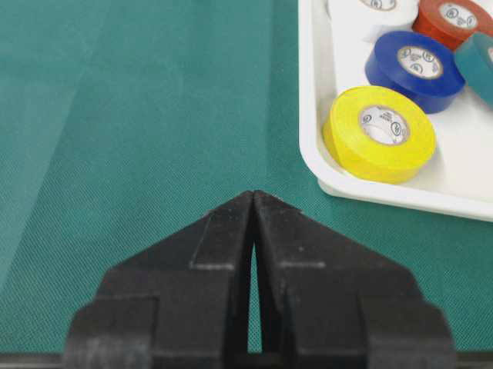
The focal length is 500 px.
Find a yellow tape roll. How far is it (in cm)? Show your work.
Position in the image: (380, 134)
Edges: (331, 111), (428, 160)
Size in the image = sqrt((428 - 331)**2 + (160 - 111)**2) = 109 px
True size ~ 6.4 cm
Distance = focal length * true size / size in the image = 500 * 6.4 / 109 = 29.4 cm
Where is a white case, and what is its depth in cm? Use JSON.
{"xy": [323, 165], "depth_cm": 26.8}
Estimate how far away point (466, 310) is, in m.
0.268
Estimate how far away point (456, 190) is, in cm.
31.8
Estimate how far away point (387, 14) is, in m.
0.381
